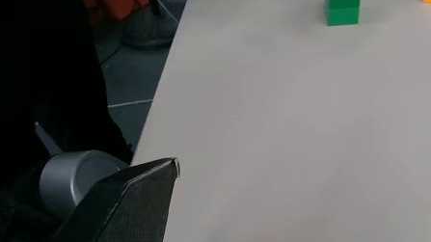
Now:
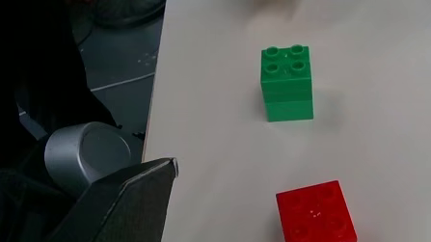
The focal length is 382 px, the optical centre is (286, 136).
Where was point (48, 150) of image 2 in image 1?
[44, 175]
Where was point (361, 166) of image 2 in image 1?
[330, 239]
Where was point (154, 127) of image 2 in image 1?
hidden
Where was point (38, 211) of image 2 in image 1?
[20, 238]
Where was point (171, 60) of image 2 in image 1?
[167, 105]
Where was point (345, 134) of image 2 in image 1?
[321, 203]
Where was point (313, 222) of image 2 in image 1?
out of view
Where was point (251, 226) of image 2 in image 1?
out of view
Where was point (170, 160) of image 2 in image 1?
on the gripper
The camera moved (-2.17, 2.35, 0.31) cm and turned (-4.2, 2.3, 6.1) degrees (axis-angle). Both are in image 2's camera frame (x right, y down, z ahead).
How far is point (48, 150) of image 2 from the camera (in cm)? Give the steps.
Same point in image 1: (44, 175)
Lens distortion: small
Corrected for the turn = (44, 175) rotated by (4.2, -2.3, -6.1) degrees = (28, 174)
Parallax in y = 174 - 150 = 24 px
Pixels from centre = 174 - 136 = 38 px
Depth = (focal length × move down - pixels from centre × move ahead) / parallax = (382 × 2.35 - 38 × 0.31) / 24 = (897.7 - 11.78) / 24 = 885.92 / 24 = 36.9 cm
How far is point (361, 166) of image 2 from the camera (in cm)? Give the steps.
Same point in image 1: (330, 239)
Lens distortion: small
Corrected for the turn = (330, 239) rotated by (4.2, -2.3, -6.1) degrees = (323, 205)
Parallax in y = 205 - 166 = 39 px
Pixels from centre = 205 - 136 = 69 px
Depth = (focal length × move down - pixels from centre × move ahead) / parallax = (382 × 2.35 - 69 × 0.31) / 39 = (897.7 - 21.39) / 39 = 876.31 / 39 = 22.5 cm
